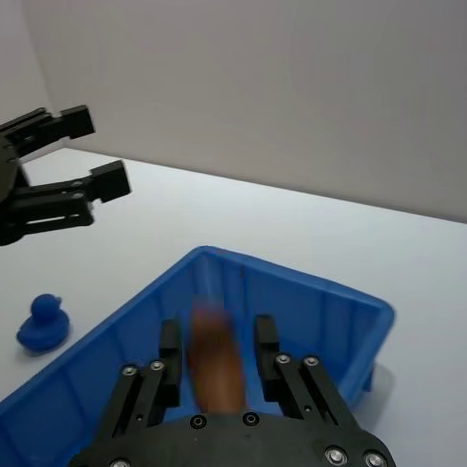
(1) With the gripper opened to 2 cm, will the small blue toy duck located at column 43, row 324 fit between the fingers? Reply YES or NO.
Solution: NO.
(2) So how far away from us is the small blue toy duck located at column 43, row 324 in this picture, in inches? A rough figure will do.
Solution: 15 in.
